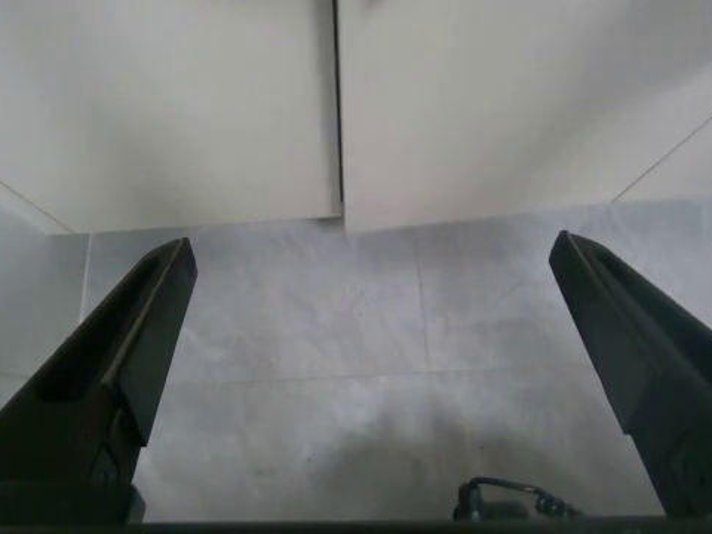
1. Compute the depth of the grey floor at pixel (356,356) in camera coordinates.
69.3 cm
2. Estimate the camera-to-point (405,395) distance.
68.0 cm
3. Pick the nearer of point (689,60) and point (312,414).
point (689,60)
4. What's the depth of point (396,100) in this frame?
39.6 cm
